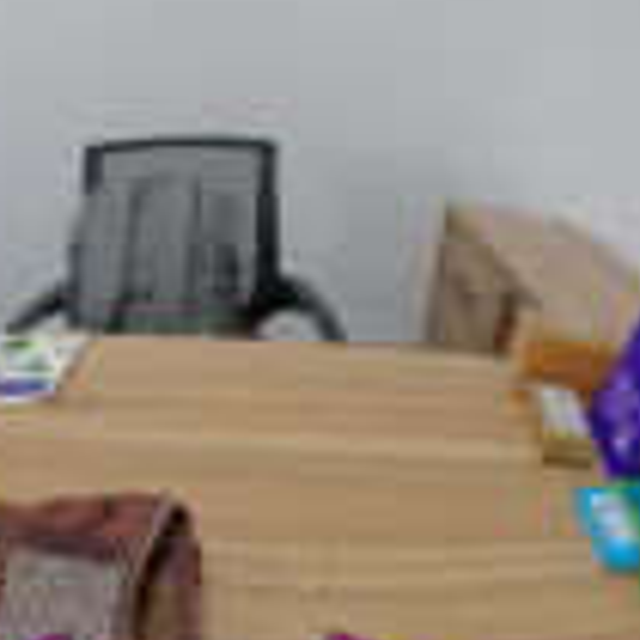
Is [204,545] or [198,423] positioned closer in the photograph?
[204,545]

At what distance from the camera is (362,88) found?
1514 mm

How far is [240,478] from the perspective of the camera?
42.5 centimetres

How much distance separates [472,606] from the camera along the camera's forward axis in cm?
33.8

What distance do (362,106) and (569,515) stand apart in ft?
4.528

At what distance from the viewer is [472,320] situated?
115.9cm

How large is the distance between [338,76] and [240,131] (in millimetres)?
343

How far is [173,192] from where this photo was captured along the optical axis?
3.250 ft

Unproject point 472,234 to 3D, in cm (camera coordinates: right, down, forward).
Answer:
(35.1, -20.4, 117.9)

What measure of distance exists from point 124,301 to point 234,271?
234 mm

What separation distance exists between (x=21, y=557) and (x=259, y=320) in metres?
0.915

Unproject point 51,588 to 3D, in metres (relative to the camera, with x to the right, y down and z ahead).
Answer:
(-0.156, 0.156, 0.258)

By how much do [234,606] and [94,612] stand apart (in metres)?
0.101

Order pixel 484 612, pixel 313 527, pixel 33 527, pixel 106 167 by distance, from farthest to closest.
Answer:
pixel 106 167
pixel 313 527
pixel 484 612
pixel 33 527

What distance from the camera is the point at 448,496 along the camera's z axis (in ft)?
1.429

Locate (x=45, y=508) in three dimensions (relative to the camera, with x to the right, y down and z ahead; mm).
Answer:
(-176, 119, 297)

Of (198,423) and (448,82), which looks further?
(448,82)

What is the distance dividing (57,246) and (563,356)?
1557mm

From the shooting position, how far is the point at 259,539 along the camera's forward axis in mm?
372

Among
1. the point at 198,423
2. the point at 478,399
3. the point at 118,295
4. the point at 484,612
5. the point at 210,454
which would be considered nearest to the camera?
the point at 484,612

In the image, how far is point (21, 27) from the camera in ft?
4.135

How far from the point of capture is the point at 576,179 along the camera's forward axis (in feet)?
4.833

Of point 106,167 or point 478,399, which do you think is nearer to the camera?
point 478,399
